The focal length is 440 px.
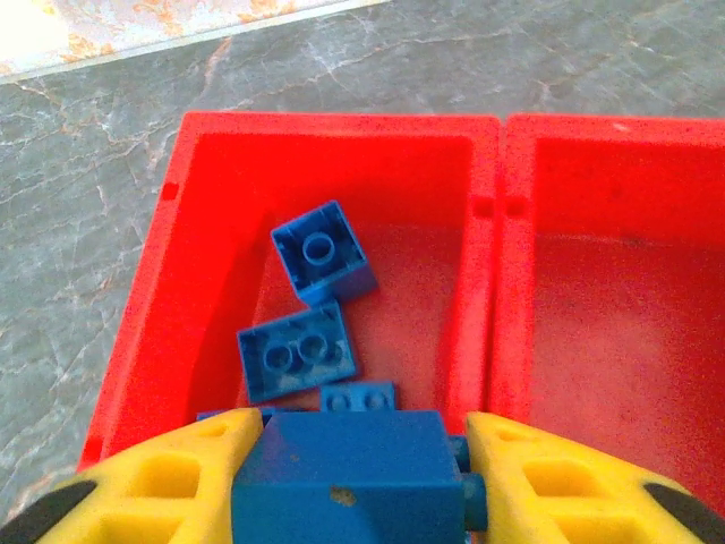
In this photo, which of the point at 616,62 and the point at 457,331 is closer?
the point at 457,331

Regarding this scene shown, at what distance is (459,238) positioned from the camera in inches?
8.43

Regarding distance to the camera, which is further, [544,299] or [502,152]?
[544,299]

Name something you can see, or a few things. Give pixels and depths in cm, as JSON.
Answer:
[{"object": "red plastic tray", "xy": [340, 127], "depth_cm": 15.9}, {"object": "blue plastic brick", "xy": [340, 482], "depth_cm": 7.0}]

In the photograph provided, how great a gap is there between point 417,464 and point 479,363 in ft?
0.183

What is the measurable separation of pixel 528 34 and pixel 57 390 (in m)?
0.325

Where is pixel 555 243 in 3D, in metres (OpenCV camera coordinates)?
(0.088, -0.012, 0.206)

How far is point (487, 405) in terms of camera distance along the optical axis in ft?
0.403

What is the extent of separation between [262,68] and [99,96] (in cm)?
11.6

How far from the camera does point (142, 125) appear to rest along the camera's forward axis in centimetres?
28.0

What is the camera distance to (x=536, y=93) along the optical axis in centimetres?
23.7

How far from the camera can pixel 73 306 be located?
247 millimetres

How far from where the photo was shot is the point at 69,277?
0.254m

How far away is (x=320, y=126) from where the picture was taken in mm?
161

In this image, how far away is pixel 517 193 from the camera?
138 mm

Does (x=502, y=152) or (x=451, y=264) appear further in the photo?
(x=451, y=264)

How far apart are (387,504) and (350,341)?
12.4 centimetres

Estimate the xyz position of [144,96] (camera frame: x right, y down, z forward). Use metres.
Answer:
(-0.146, -0.112, 0.288)
